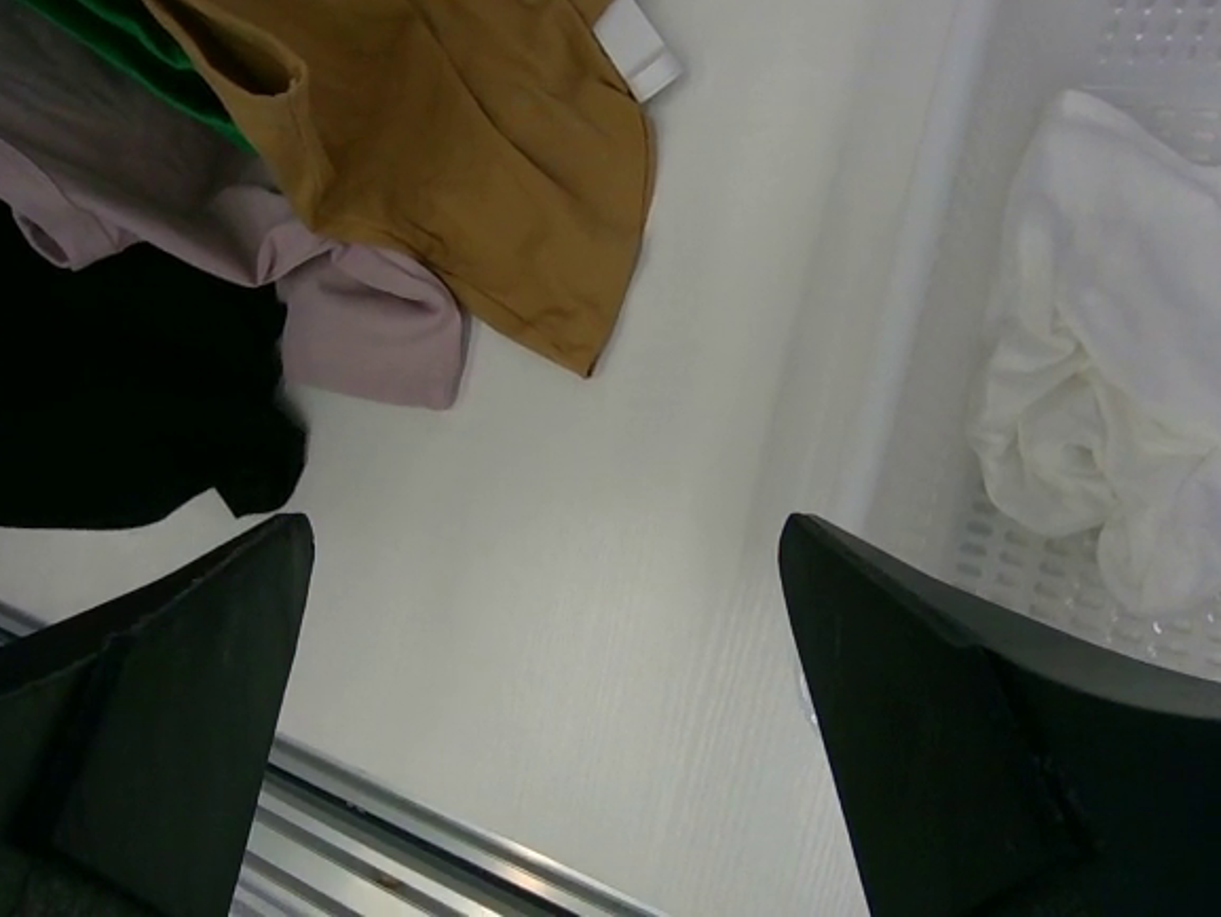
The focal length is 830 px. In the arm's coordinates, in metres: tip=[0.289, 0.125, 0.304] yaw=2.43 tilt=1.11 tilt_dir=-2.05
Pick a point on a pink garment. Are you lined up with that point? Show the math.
Pink garment: pixel (102, 167)
Where the gripper would land if lowered straight down: (800, 555)
Error right in the image ≈ -0.312 m
Error up in the image ≈ 0.200 m
Image right, in the arm's axes = (cos(yaw), sin(yaw)) = (cos(2.43), sin(2.43)) = (-0.757, 0.653)
Image up, in the arm's axes = (-sin(yaw), cos(yaw)) = (-0.653, -0.757)
Move = error right · image right + error up · image up = -0.312 · (-0.757, 0.653) + 0.200 · (-0.653, -0.757) = (0.106, -0.355) m
New position = tip + move = (0.289, 0.125) + (0.106, -0.355) = (0.395, -0.230) m
Distance to move = √(0.106² + (-0.355)²) = 0.370 m
Lined up (within 0.02 m)? 0.370 ≥ 0.02, so no
